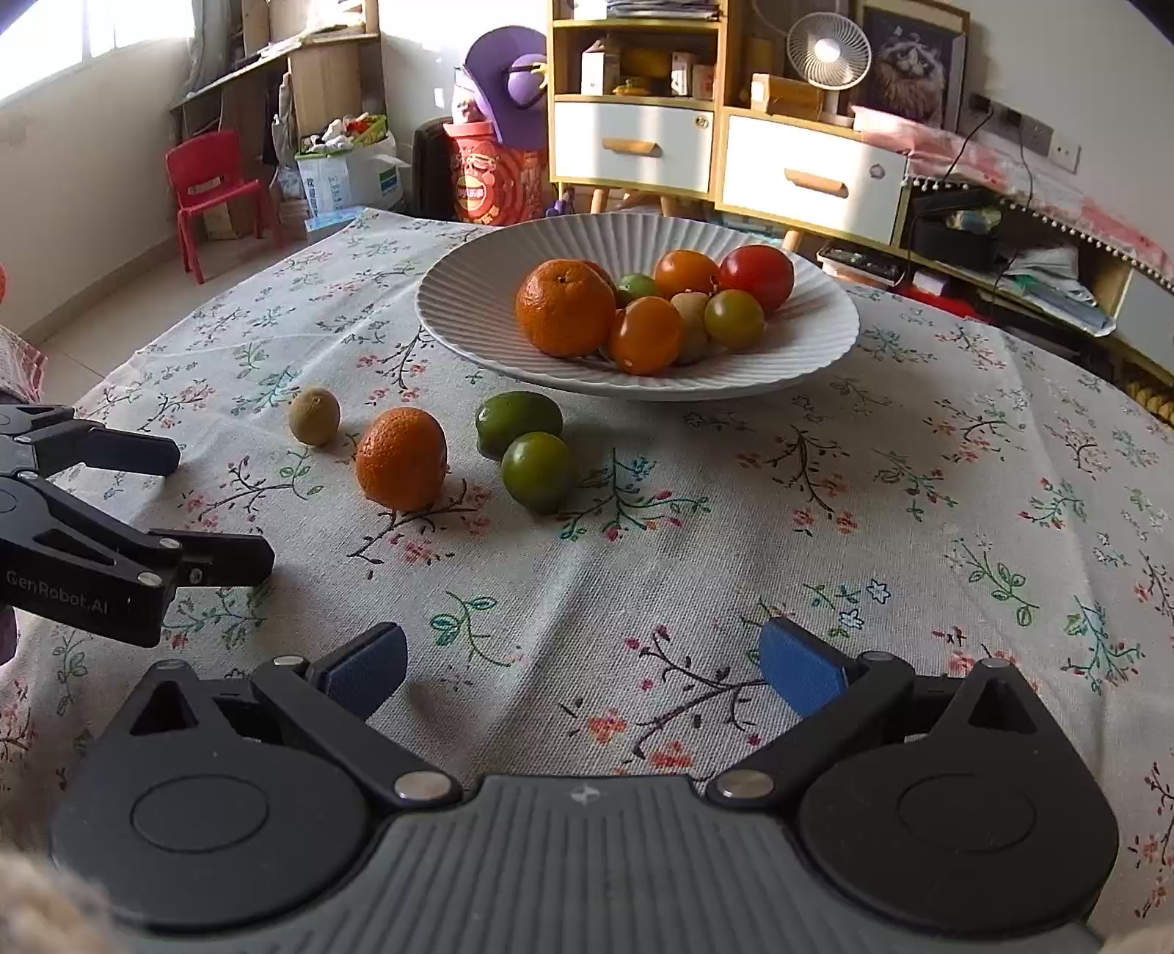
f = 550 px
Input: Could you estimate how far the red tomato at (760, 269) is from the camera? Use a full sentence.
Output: The range from the camera to the red tomato at (760, 269) is 22.9 cm.
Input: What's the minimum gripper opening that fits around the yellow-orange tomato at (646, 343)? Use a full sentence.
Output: The physical width of the yellow-orange tomato at (646, 343) comes out to 2.6 cm.
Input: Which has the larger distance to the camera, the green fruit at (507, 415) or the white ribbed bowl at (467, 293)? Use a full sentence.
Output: Of the green fruit at (507, 415) and the white ribbed bowl at (467, 293), the one sitting further away is the white ribbed bowl.
